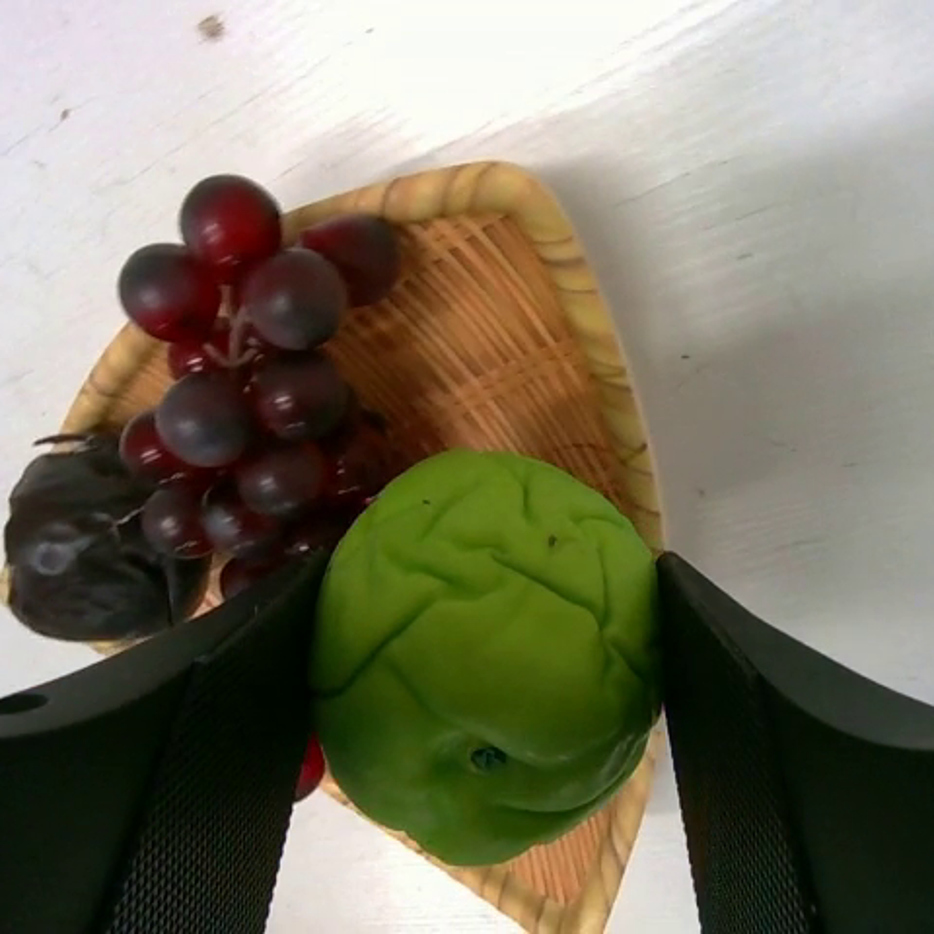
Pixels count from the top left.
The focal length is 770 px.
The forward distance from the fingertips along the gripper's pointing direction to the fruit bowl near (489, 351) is 3 in.
